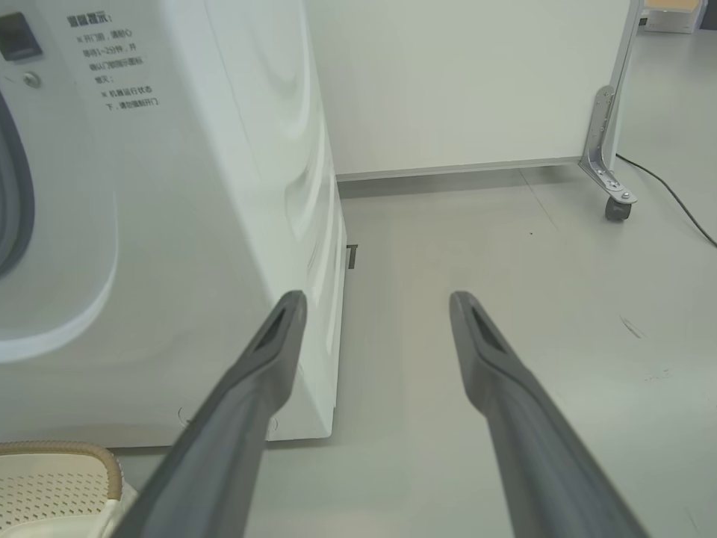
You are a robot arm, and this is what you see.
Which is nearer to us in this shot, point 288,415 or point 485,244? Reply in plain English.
When point 288,415 and point 485,244 are compared by distance to the camera, the closer is point 288,415.
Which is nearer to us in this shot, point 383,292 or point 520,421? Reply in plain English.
When point 383,292 and point 520,421 are compared by distance to the camera, the closer is point 520,421.
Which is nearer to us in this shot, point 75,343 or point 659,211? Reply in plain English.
When point 75,343 and point 659,211 are compared by distance to the camera, the closer is point 75,343.
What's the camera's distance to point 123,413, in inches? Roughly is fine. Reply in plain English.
Point 123,413 has a depth from the camera of 15in.
